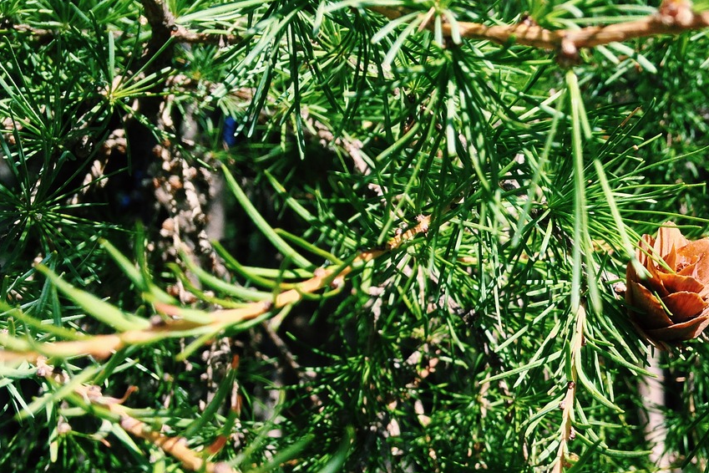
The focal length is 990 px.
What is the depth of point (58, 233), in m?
0.262
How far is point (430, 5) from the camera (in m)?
0.184
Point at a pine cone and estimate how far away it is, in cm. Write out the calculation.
Location: (676, 286)
Edges: (655, 343), (693, 241)
Size in the image = √((693 − 655)² + (343 − 241)²) = 109 px
Physical size ≈ 2.5 cm
Depth = focal length × physical size ÷ size in the image = 990 × 2.5 ÷ 109 = 22.7 cm
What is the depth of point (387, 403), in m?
0.310
